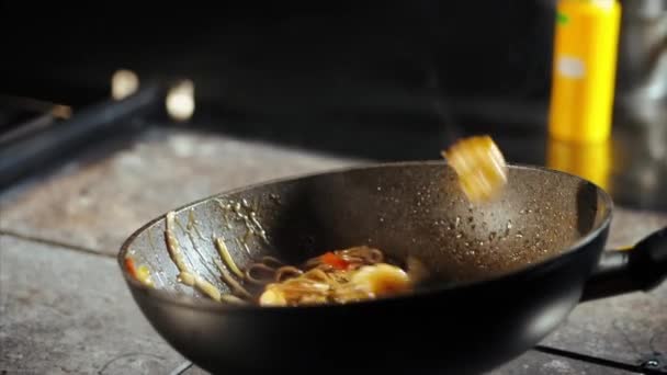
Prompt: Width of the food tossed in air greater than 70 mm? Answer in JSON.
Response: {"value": false}

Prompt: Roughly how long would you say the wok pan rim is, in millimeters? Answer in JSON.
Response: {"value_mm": 264}

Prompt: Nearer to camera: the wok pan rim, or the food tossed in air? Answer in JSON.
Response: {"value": "wok pan rim"}

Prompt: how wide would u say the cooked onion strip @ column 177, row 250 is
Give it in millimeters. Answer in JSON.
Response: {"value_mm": 7}

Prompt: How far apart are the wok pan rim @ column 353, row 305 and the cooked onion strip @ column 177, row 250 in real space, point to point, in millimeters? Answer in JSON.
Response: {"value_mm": 180}

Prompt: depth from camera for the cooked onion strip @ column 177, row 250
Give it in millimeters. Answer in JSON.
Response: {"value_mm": 919}

